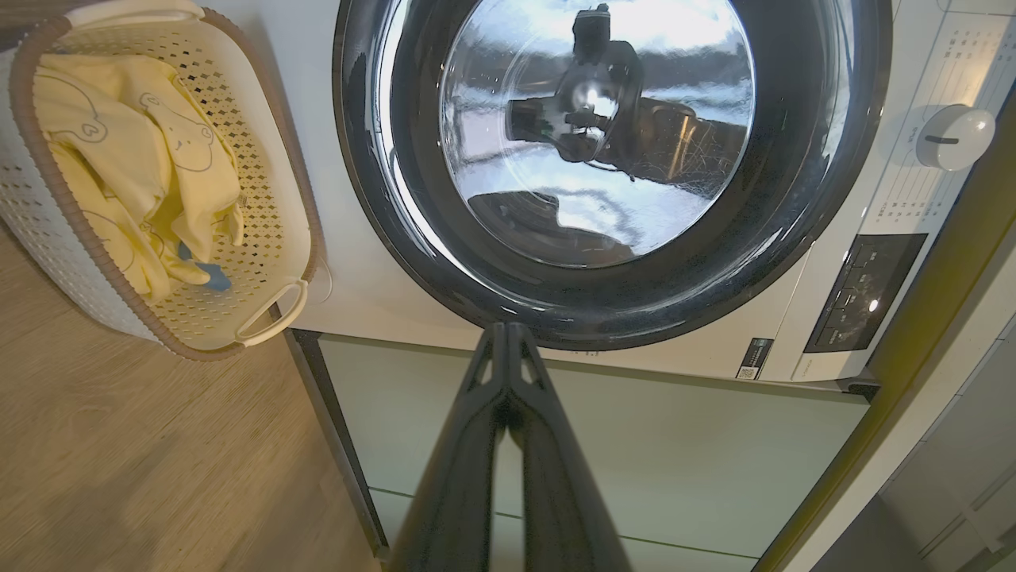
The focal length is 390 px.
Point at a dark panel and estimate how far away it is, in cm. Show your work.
Pixel: (865, 291)
Edges: (831, 352), (893, 234)
Size in pixels = √((893 - 831)² + (352 - 234)²) = 133 px
Real size ≈ 14.1 cm
Distance = focal length × real size / size in pixels = 390 × 14.1 / 133 = 41.3 cm
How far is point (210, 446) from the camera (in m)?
0.52
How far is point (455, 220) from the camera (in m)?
0.44
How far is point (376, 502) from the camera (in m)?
0.82
